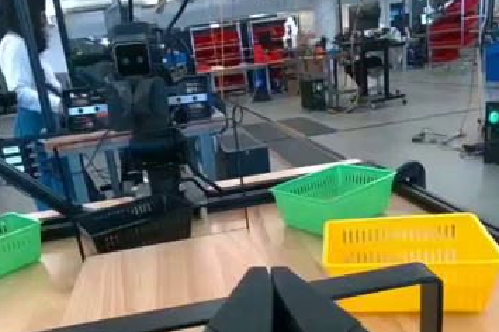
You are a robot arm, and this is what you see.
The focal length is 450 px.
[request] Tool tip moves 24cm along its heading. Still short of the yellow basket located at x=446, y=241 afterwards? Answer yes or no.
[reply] yes
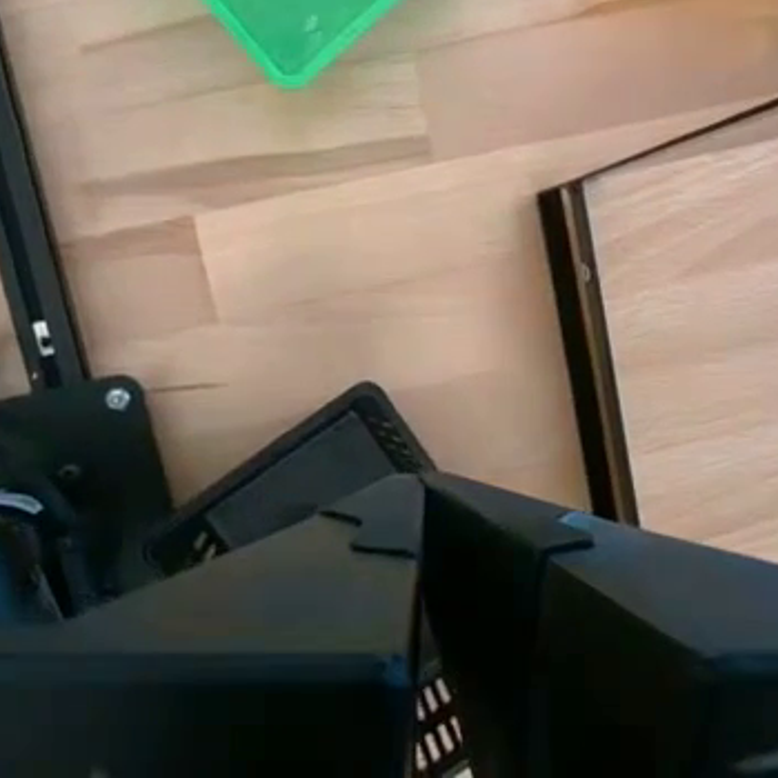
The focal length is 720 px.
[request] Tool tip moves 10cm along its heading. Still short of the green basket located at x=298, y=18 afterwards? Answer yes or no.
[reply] yes
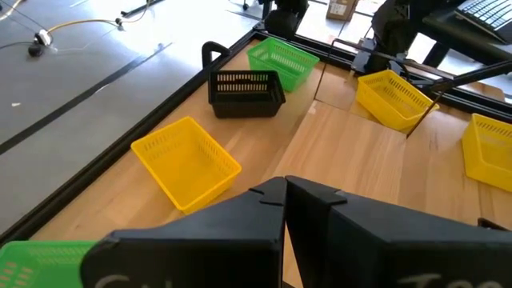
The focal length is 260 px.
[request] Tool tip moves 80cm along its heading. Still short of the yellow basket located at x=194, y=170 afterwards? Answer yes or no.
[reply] no
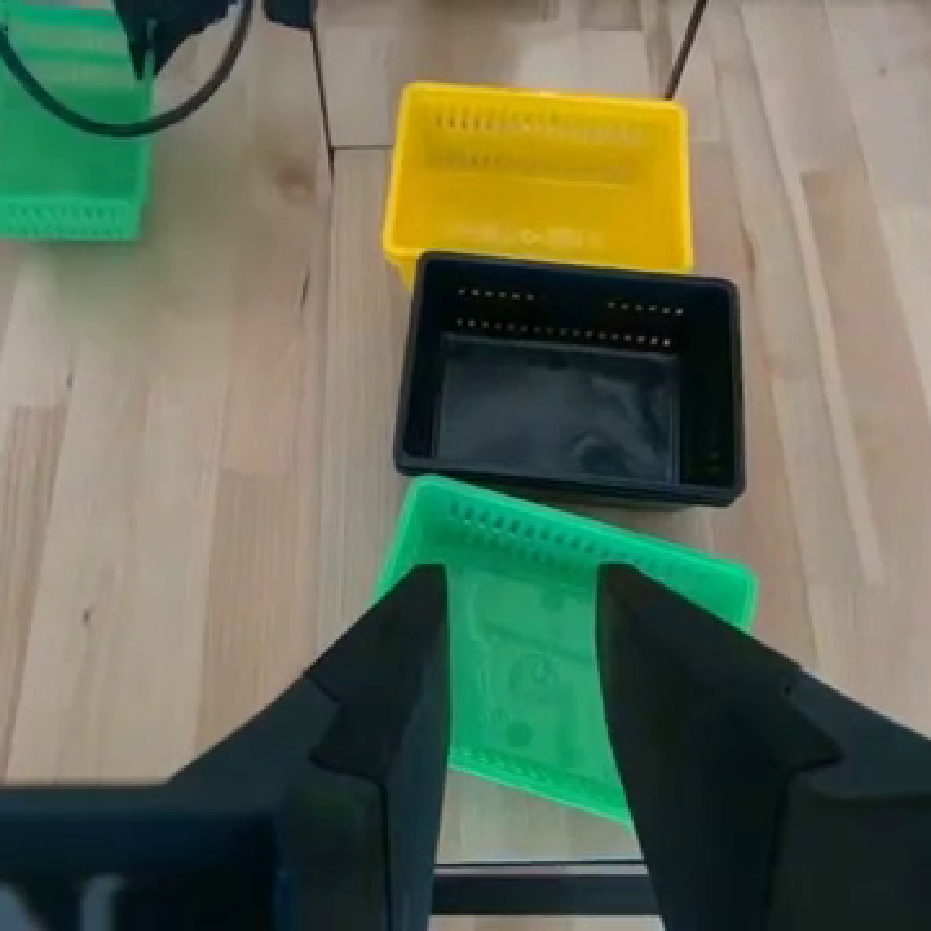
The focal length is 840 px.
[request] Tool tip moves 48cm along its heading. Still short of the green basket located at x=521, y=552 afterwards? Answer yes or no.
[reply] no
